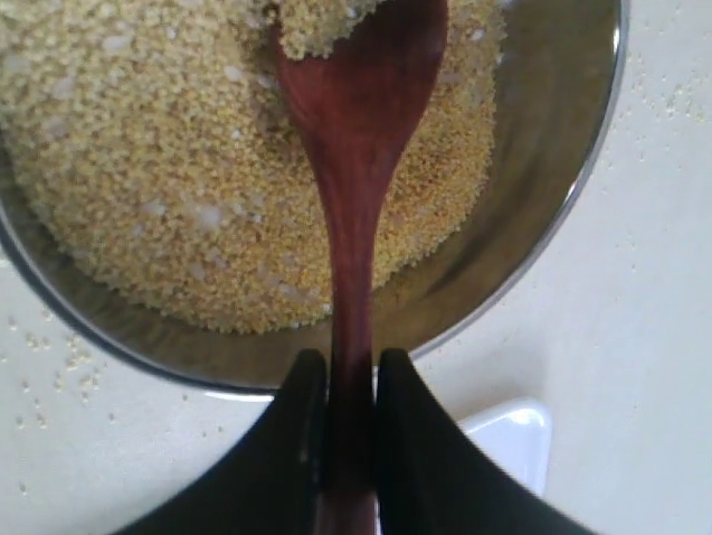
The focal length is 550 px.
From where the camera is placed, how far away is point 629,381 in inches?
13.25

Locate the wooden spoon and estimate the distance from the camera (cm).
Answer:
(357,133), 10.9 cm

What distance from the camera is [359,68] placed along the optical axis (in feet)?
0.358

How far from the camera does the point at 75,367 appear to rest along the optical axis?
0.584 ft

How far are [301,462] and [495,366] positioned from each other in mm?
212

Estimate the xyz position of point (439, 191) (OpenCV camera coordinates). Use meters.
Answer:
(0.024, -0.022, 0.159)

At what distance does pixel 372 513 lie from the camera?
0.103 m

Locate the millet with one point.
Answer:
(167, 189)

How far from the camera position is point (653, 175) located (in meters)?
0.257

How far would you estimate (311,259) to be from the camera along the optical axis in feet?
0.477

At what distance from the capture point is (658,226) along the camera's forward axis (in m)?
0.277

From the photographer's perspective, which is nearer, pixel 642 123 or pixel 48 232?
pixel 48 232

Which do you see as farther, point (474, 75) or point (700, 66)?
point (700, 66)

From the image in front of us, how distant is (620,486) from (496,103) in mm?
348

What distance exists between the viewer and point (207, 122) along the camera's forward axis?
0.384 ft

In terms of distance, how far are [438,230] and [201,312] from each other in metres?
0.072

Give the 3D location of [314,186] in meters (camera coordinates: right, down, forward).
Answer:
(-0.010, -0.020, 0.138)

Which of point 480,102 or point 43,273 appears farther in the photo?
point 480,102

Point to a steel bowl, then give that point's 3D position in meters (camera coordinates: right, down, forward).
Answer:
[563, 167], at (0.056, -0.027, 0.148)

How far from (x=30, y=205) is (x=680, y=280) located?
318 millimetres
